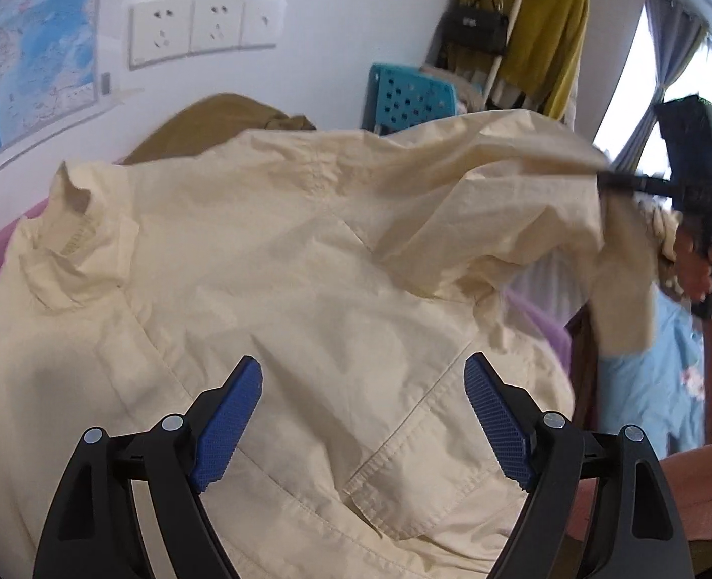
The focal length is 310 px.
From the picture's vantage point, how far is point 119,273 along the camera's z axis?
0.656 ft

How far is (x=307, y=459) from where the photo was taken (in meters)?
0.172

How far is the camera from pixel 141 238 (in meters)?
0.227

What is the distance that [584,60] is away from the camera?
1057 millimetres

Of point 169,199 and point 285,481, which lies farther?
point 169,199

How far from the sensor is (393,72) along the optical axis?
2.031 feet

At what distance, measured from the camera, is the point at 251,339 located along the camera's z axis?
21.4 cm

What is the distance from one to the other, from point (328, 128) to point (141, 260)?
0.551 m

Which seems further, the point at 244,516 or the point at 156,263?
the point at 156,263

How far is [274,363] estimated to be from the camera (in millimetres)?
204

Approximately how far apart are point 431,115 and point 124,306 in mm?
713

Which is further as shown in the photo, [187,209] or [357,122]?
[357,122]

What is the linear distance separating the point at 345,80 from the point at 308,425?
0.685 meters

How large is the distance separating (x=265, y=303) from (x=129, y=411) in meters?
0.140

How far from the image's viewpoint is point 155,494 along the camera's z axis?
4.5cm

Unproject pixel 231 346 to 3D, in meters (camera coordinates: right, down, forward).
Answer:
(-0.090, 0.042, 0.210)

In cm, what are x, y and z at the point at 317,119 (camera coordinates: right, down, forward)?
(-8.4, -36.3, 59.1)

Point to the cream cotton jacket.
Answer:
(262,280)
